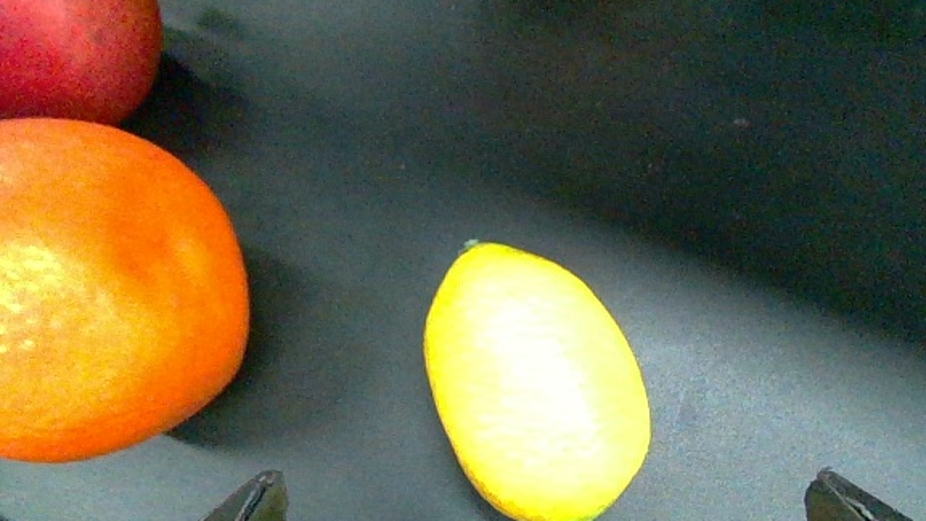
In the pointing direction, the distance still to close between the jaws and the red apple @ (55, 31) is 15.1 cm.
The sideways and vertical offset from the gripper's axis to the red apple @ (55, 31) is 14.7 cm to the left and 5.7 cm up.
